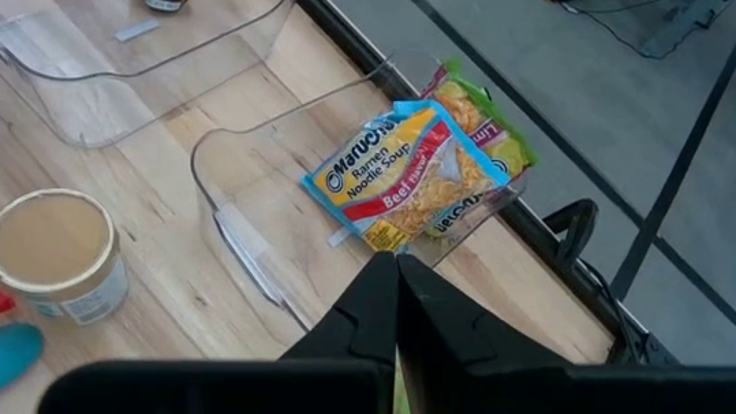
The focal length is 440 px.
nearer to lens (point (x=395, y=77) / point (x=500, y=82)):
Point (x=395, y=77).
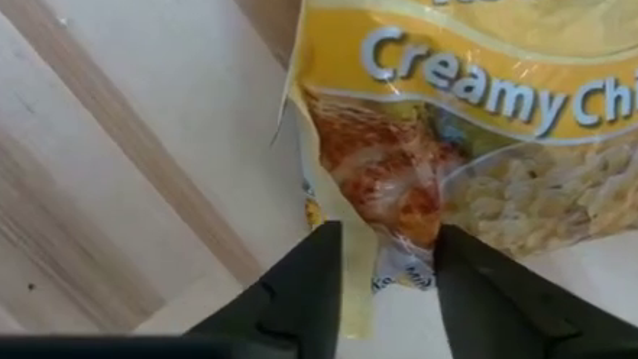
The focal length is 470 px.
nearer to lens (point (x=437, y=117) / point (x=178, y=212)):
Point (x=437, y=117).
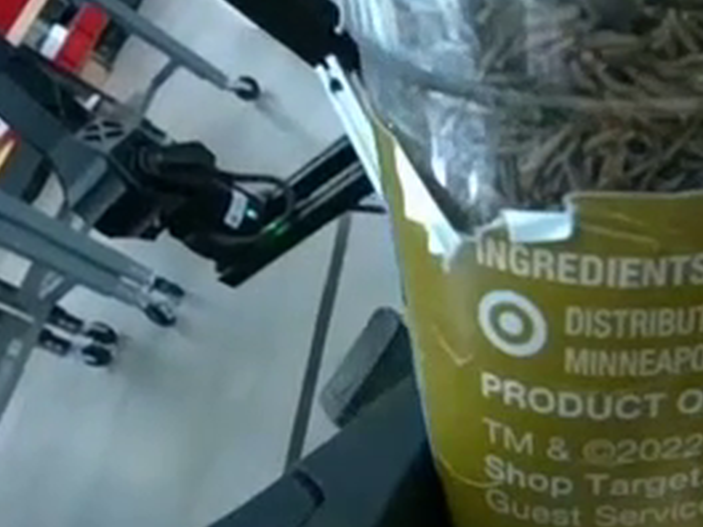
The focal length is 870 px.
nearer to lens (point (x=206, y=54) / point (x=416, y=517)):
Point (x=416, y=517).
